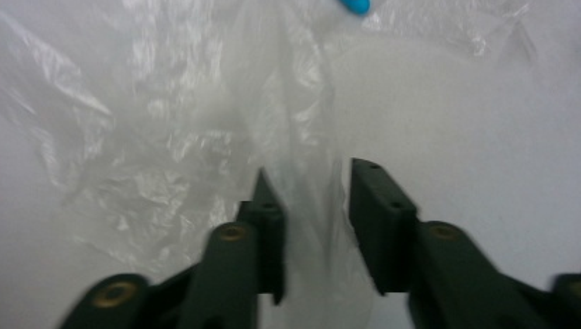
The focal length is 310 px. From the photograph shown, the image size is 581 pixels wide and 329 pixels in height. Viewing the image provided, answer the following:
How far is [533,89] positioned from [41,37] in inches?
8.59

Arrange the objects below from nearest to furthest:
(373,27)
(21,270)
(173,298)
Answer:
(173,298)
(21,270)
(373,27)

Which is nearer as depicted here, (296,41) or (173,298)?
(173,298)

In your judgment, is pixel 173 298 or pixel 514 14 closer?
pixel 173 298

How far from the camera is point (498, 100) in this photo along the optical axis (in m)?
0.138

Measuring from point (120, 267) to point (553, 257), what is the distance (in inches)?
7.02

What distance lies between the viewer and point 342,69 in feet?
0.443

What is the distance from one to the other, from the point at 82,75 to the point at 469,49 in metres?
0.171

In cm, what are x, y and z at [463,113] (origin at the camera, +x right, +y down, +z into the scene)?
(7.8, -2.3, 13.6)

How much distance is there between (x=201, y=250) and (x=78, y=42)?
101 millimetres

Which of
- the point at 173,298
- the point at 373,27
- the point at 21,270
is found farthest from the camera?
the point at 373,27

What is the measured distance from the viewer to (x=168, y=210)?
0.121 metres

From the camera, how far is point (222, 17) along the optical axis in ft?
0.439

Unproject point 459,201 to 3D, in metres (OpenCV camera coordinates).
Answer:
(0.073, 0.016, 0.130)

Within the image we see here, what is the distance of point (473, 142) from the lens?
13.4cm

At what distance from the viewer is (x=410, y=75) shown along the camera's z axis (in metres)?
0.137

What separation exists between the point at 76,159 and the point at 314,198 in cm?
9.5

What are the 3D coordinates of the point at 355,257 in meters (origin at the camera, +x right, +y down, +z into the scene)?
(0.024, 0.034, 0.111)

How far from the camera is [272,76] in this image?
0.433 ft

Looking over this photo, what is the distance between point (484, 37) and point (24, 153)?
205 millimetres

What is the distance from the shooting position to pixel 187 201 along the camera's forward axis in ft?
0.399

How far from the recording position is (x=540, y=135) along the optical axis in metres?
0.137
